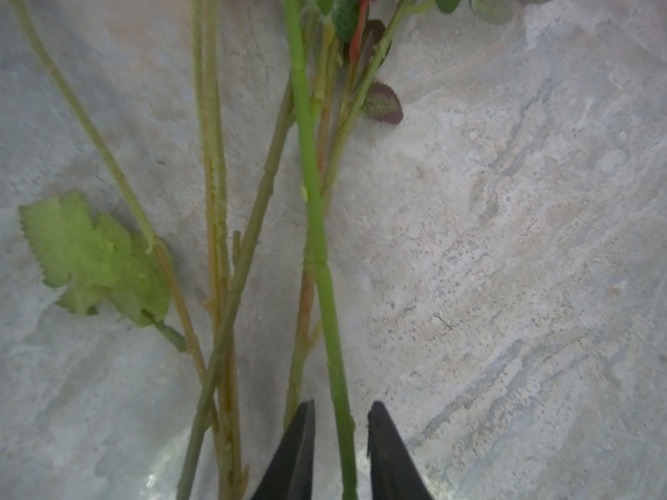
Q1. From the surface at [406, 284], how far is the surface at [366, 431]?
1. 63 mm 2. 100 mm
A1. 1. 63 mm

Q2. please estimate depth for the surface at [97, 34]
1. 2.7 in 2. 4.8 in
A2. 2. 4.8 in

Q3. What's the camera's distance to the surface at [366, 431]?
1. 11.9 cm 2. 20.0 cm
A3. 1. 11.9 cm

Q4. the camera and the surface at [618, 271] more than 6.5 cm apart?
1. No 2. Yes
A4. 2. Yes

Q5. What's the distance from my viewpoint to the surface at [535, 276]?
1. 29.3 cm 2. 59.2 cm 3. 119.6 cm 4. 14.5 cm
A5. 4. 14.5 cm

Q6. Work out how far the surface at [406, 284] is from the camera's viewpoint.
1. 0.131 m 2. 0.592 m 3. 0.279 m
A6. 1. 0.131 m

